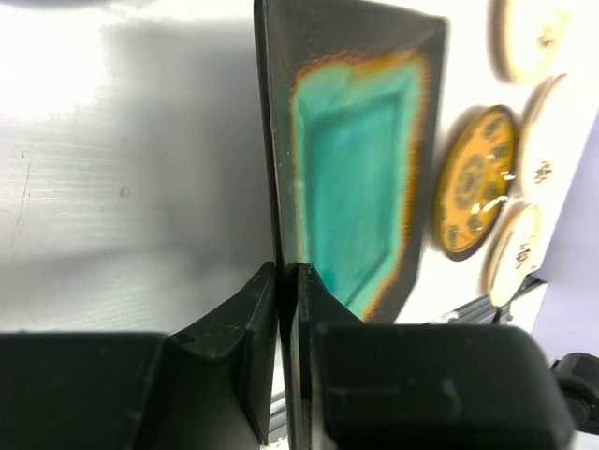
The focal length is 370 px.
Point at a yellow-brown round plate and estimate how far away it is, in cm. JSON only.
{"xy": [477, 175], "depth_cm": 35.9}
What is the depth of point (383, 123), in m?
0.24
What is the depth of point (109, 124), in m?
0.14
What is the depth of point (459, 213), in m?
0.36
